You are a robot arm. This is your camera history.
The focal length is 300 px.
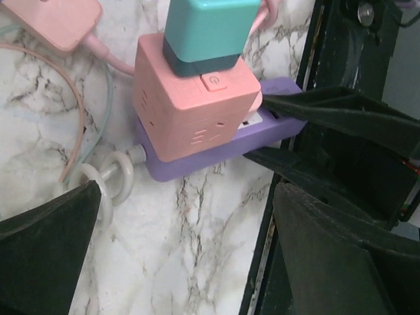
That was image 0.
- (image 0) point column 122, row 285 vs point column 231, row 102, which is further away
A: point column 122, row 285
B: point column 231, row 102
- A
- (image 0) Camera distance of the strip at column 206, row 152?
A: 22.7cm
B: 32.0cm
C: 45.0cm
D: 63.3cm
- A
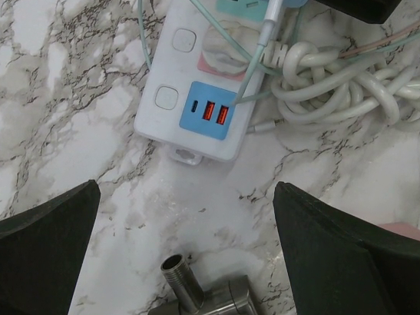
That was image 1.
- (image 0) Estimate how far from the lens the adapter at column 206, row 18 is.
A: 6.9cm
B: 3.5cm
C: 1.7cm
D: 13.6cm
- D
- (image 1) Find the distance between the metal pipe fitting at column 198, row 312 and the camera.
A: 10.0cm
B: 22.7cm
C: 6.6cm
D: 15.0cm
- B
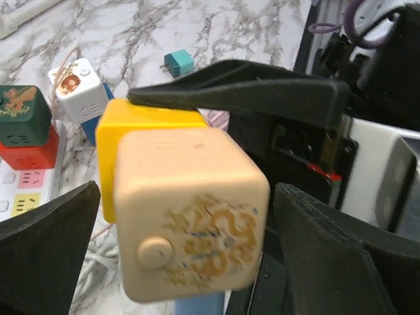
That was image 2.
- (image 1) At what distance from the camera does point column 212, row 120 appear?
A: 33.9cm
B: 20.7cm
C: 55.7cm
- B
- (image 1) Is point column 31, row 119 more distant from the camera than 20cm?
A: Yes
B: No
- A
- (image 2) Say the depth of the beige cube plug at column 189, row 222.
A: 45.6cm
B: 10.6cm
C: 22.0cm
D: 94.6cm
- B
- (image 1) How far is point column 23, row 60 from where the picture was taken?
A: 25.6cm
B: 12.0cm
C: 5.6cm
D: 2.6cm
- A
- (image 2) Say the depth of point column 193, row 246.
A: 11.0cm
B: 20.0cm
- A
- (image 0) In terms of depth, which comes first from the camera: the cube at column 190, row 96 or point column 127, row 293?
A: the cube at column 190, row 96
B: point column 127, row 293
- A
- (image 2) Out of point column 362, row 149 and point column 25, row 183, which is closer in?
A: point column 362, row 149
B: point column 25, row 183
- A
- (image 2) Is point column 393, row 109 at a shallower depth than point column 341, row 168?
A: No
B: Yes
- A
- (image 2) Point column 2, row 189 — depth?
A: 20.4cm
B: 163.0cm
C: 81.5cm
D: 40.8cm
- D
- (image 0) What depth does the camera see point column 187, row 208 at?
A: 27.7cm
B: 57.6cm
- A
